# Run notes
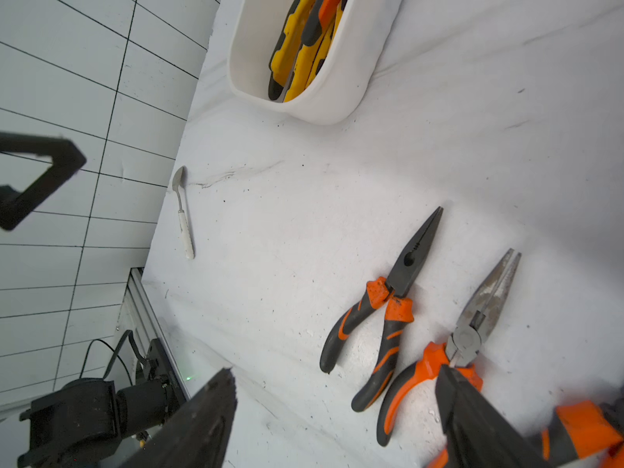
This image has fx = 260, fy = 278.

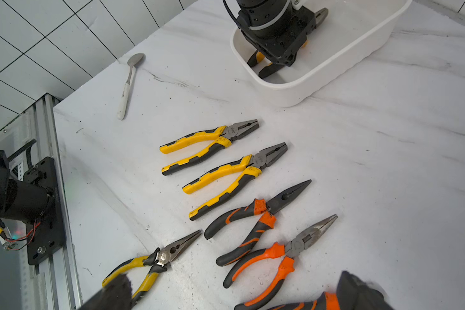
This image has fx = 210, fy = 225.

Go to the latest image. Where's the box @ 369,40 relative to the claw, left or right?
Right.

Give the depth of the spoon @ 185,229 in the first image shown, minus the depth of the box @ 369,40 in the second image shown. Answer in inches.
5.3 inches.

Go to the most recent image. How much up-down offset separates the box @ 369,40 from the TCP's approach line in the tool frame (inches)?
Up by 3.9 inches.

